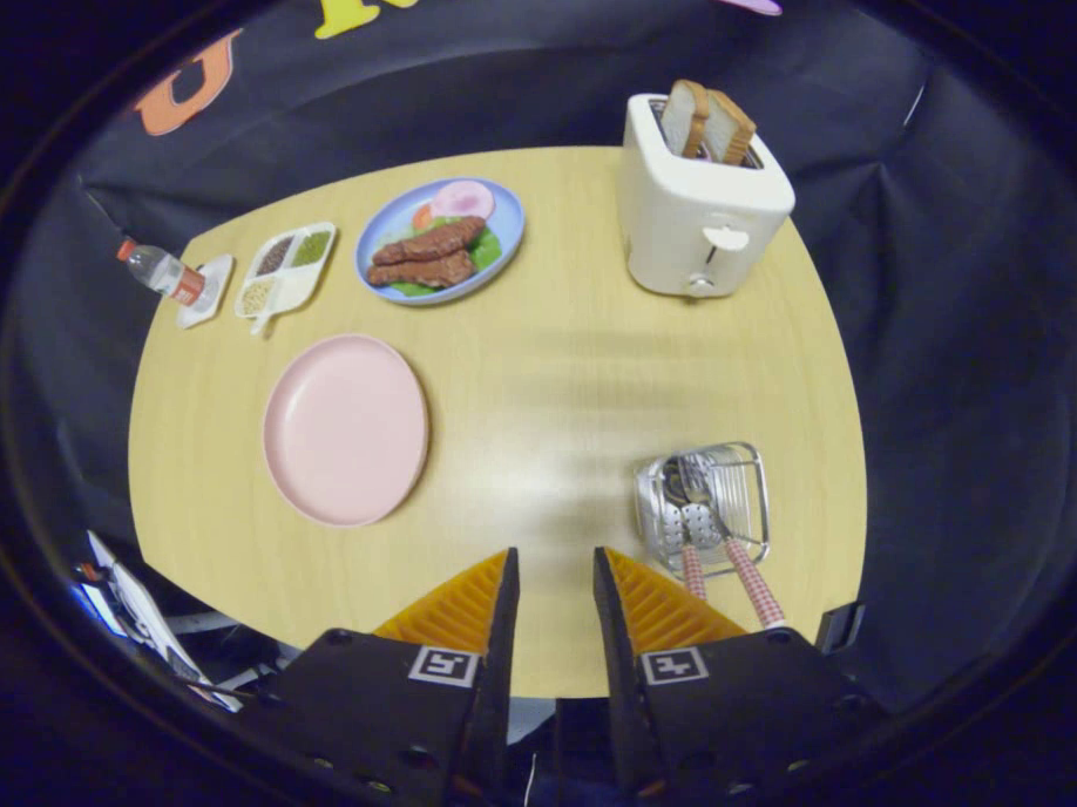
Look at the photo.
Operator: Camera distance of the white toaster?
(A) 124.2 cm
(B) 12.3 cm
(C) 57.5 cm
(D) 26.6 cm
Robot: (D) 26.6 cm
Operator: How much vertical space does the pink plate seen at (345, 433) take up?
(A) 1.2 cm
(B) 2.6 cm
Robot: (B) 2.6 cm
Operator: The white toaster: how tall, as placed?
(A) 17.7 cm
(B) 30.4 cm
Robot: (A) 17.7 cm
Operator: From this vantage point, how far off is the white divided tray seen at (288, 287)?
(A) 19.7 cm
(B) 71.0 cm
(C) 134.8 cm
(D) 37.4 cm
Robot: (D) 37.4 cm
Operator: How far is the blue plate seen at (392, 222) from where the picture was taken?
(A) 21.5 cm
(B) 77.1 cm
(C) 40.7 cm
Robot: (C) 40.7 cm
